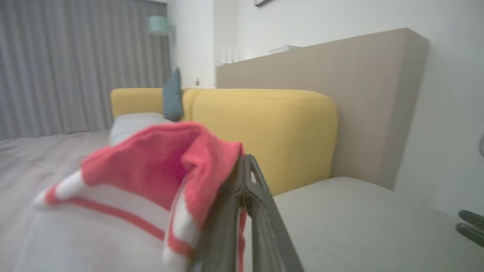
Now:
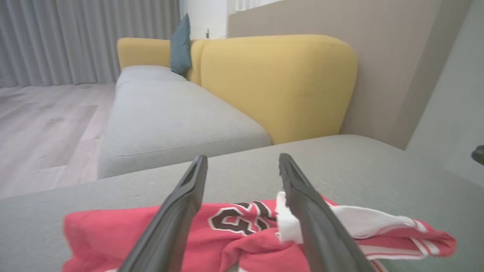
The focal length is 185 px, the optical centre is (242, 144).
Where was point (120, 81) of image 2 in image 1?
[113, 132]
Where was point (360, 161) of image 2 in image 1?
[353, 211]
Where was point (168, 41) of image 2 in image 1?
[160, 90]
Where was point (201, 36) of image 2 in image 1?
[191, 84]
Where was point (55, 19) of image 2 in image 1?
[51, 73]
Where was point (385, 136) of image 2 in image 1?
[372, 176]
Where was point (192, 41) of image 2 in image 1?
[183, 90]
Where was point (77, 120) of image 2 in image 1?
[69, 173]
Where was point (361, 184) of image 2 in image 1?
[356, 241]
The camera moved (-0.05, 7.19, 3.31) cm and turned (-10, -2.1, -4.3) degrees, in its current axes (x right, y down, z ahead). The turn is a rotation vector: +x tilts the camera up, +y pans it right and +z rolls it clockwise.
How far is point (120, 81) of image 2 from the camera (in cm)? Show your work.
In image 1: (113, 132)
Lens distortion: small
Corrected for the turn = (113, 132) rotated by (10, 2.1, 4.3) degrees = (121, 90)
Shift in y = 90 − 81 = 9 px, too small to triangulate
Depth ≈ 147.4 cm
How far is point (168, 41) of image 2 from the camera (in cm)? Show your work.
In image 1: (160, 90)
Lens distortion: small
Corrected for the turn = (160, 90) rotated by (10, 2.1, 4.3) degrees = (168, 48)
Shift in y = 48 − 41 = 7 px, too small to triangulate
Depth ≈ 241.7 cm
